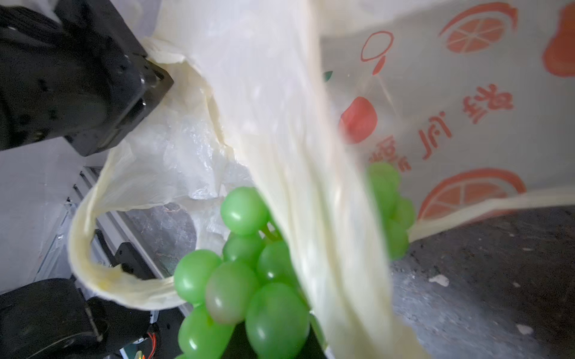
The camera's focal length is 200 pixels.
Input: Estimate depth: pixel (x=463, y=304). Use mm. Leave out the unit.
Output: 158
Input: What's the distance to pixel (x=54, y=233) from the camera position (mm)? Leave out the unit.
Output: 429
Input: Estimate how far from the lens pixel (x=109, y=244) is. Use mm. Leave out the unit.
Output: 345
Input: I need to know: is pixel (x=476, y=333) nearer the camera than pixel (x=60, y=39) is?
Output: no
